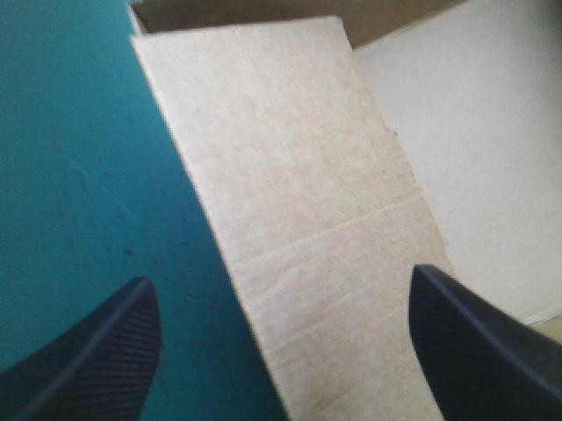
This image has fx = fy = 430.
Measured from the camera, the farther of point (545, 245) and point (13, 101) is point (13, 101).
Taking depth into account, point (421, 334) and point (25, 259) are 0.256 m apart.
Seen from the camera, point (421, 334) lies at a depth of 0.111 m.
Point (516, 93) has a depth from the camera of 0.251 m.
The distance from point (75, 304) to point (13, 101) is 0.142 m.
